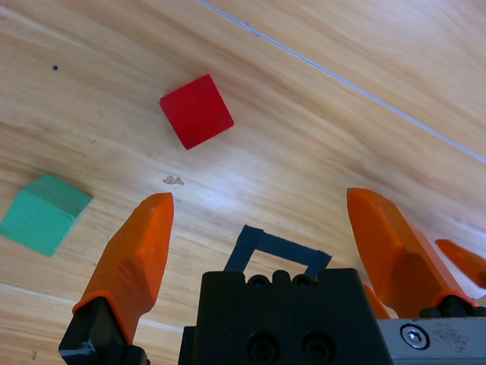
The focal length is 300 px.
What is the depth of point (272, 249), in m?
0.297
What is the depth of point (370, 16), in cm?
24.6
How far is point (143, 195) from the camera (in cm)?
26.0
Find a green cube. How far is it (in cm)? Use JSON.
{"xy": [42, 213], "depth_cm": 21.0}
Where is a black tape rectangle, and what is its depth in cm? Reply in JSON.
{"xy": [278, 248], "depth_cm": 29.8}
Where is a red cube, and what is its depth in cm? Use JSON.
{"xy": [195, 110], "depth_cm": 20.8}
